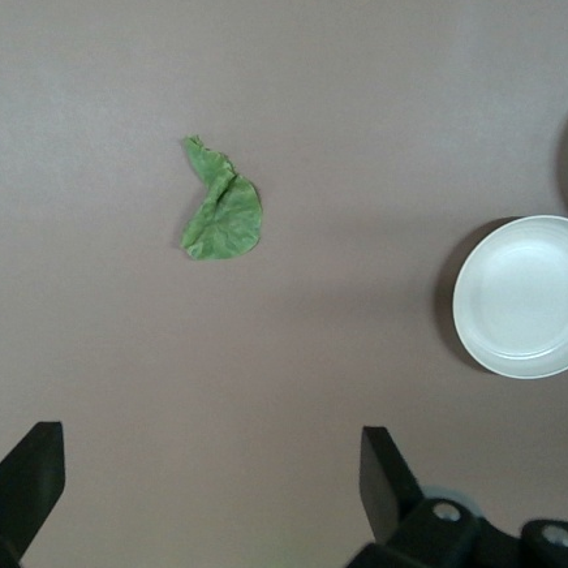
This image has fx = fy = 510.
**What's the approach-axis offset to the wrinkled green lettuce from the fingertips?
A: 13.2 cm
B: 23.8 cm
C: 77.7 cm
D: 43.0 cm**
D

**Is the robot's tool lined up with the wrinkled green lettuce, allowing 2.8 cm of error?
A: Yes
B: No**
B

